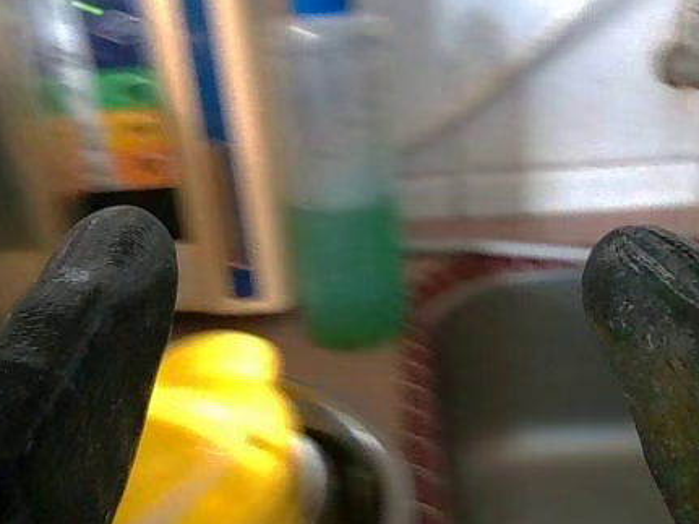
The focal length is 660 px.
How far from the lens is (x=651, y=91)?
46.8 centimetres

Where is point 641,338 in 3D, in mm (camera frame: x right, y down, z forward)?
(39, 10, 87)

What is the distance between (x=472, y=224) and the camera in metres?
0.501

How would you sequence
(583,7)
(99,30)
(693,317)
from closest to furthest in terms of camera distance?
(693,317) < (99,30) < (583,7)

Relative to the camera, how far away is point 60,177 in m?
0.326

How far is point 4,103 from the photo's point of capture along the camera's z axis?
0.939ft

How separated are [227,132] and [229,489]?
0.181 meters

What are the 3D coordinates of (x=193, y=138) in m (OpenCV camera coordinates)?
(-0.078, -0.062, 0.319)

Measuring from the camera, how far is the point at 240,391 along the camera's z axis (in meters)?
0.237

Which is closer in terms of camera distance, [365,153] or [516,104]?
[365,153]

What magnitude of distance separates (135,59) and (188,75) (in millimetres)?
27

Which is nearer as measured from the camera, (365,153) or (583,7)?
(365,153)

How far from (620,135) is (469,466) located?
0.868ft

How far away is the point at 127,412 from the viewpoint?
8.2 centimetres

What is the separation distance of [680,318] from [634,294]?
10 millimetres

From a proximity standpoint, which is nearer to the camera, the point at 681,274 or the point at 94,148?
the point at 681,274

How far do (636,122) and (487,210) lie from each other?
0.127 m

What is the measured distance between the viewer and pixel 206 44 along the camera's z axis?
30.0 cm

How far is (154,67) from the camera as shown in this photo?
306 mm

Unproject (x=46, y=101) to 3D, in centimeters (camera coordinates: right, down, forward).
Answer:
(-15.1, -8.0, 31.4)

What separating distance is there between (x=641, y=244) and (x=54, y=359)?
0.077 m

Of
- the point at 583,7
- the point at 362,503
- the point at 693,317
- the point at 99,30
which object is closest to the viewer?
the point at 693,317

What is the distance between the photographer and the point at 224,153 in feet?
1.057
